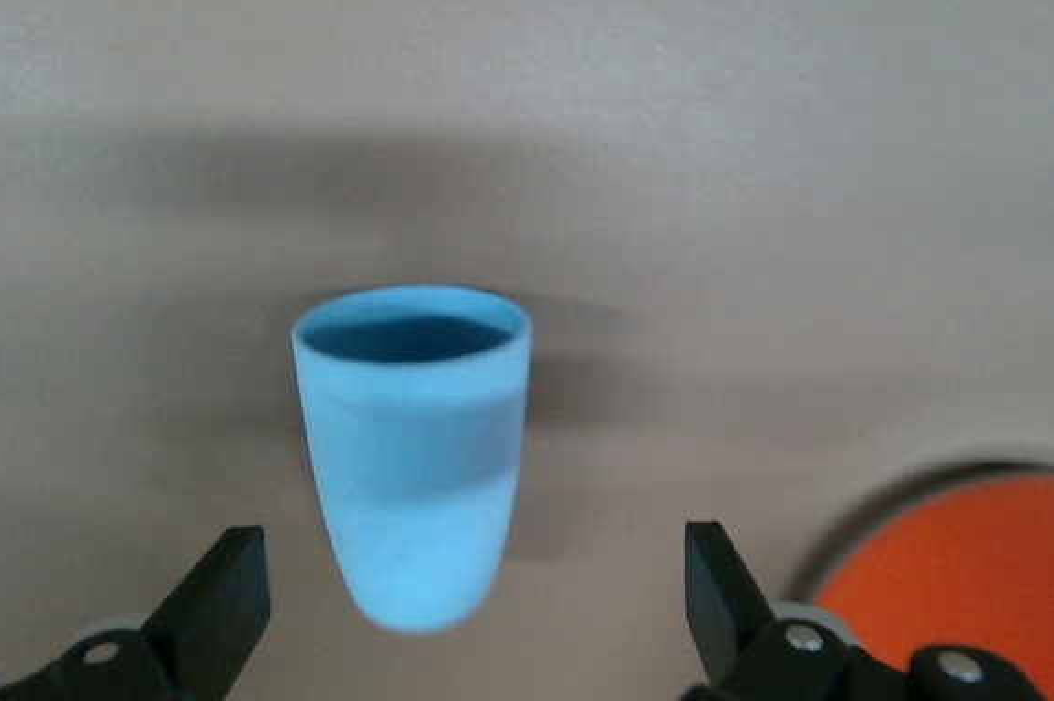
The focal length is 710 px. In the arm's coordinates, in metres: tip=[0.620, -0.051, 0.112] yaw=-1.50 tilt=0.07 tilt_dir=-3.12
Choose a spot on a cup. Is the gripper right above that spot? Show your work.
Cup: at (414, 452)
Spot straight below the gripper: (488, 431)
Error right in the image ≈ -0.022 m
Error up in the image ≈ -0.002 m
Image right, in the arm's axes = (cos(yaw), sin(yaw)) = (cos(-1.50), sin(-1.50)) = (0.071, -0.997)
Image up, in the arm's axes = (-sin(yaw), cos(yaw)) = (0.997, 0.071)
Move = error right × image right + error up × image up = -0.022 × (0.071, -0.997) + (-0.002) × (0.997, 0.071) = (-0.004, 0.022) m
New position = tip + move = (0.620, -0.051) + (-0.004, 0.022) = (0.616, -0.029) m
Distance to move = √((-0.004)² + 0.022²) = 0.022 m
Lined up (within 0.02 m)? 0.022 ≥ 0.02, so no
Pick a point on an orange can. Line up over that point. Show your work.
Orange can: at (972, 551)
Spot straight below the gripper: (488, 431)
Error right in the image ≈ 0.168 m
Error up in the image ≈ -0.053 m
Image right, in the arm's axes = (cos(yaw), sin(yaw)) = (cos(-1.50), sin(-1.50)) = (0.071, -0.997)
Image up, in the arm's axes = (-sin(yaw), cos(yaw)) = (0.997, 0.071)
Move = error right × image right + error up × image up = 0.168 × (0.071, -0.997) + (-0.053) × (0.997, 0.071) = (-0.041, -0.171) m
New position = tip + move = (0.620, -0.051) + (-0.041, -0.171) = (0.579, -0.222) m
Distance to move = √((-0.041)² + (-0.171)²) = 0.176 m
Lined up before the move (within 0.02 m)? 0.176 ≥ 0.02, so no
